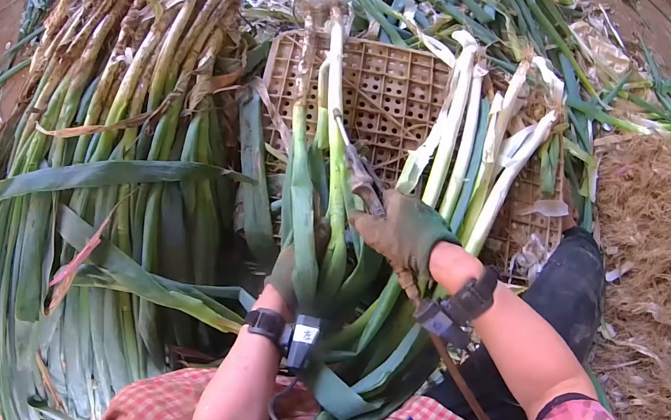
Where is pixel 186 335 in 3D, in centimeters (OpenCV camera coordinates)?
(-25.3, 20.6, 54.0)

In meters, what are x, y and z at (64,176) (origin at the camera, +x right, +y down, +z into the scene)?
(-0.402, -0.069, 0.422)

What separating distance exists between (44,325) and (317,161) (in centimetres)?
52.7

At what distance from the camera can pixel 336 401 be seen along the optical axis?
1.284ft

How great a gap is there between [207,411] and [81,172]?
1.268ft

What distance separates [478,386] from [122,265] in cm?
50.4

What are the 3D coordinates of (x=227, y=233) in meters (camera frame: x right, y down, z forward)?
(-0.182, 0.037, 0.585)

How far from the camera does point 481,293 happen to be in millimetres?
339

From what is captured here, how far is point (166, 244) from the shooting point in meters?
0.500

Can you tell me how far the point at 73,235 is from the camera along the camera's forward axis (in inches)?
16.58

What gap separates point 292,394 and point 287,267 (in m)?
0.174

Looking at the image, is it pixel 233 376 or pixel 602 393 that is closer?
pixel 233 376

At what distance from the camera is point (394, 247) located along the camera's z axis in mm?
385

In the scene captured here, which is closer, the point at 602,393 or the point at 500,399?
the point at 500,399

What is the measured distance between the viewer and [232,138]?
23.80 inches

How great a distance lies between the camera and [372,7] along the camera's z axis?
0.732 m

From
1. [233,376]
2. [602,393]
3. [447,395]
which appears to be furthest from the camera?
[602,393]

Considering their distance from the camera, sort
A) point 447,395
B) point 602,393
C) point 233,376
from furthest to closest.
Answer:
point 602,393
point 447,395
point 233,376

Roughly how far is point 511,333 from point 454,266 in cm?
9.5

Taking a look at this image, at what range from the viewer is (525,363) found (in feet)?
1.017

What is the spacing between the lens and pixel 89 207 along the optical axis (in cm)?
43.8

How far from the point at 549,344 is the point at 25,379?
0.777 meters
